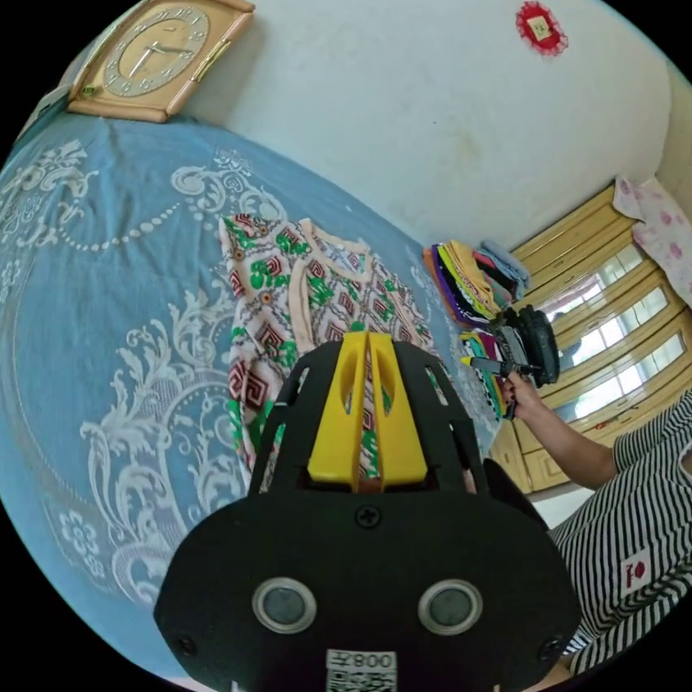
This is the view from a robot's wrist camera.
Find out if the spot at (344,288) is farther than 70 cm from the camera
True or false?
False
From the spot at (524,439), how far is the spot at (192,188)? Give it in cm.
284.3 cm
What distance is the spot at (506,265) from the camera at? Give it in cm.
149.3 cm
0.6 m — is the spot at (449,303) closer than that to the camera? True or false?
False
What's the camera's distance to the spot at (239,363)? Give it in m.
0.299 m
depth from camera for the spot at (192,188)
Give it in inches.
14.6 in
